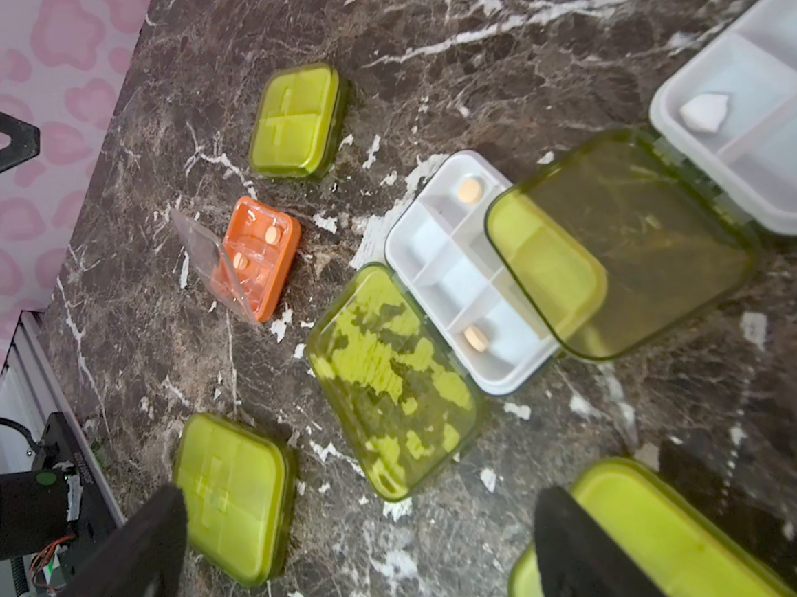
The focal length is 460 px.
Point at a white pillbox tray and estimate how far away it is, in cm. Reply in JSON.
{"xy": [444, 261], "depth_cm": 21.2}
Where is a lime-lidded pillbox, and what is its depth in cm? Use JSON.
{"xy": [298, 127], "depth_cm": 29.7}
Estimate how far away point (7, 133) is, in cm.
25.6
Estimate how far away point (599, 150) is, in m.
0.189
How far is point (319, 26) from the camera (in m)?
0.338
